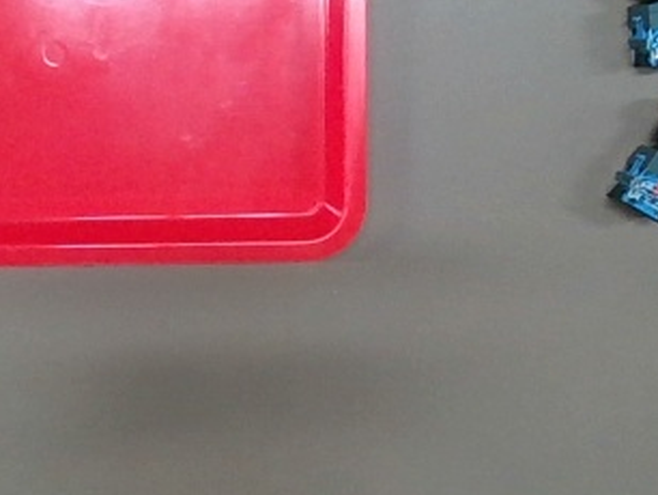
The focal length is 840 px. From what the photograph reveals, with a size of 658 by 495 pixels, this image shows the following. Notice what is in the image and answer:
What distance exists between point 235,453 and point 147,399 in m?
0.072

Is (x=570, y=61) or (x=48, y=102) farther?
(x=570, y=61)

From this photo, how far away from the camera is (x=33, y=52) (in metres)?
0.509

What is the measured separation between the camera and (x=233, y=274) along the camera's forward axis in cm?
55.2

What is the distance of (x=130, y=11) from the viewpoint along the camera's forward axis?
0.511 meters

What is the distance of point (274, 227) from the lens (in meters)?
0.538

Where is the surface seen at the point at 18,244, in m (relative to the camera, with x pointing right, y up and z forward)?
(-0.196, 0.002, 0.510)

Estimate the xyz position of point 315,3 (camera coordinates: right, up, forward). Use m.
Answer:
(-0.009, 0.154, 0.522)

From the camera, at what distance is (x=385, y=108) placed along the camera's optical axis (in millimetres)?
542

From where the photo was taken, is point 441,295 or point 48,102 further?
point 441,295

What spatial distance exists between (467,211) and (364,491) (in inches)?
8.15

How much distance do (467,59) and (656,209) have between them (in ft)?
0.499

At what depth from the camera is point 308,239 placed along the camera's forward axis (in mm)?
527

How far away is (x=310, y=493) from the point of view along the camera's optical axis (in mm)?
589

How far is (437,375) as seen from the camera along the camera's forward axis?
0.581m

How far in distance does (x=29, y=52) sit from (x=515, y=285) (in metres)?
0.353

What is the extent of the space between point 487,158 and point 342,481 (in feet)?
0.793

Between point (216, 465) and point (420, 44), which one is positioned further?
point (216, 465)

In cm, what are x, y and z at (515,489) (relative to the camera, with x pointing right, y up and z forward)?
(12.8, -16.8, 60.3)

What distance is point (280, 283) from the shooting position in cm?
55.7

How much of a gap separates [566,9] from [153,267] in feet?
1.031
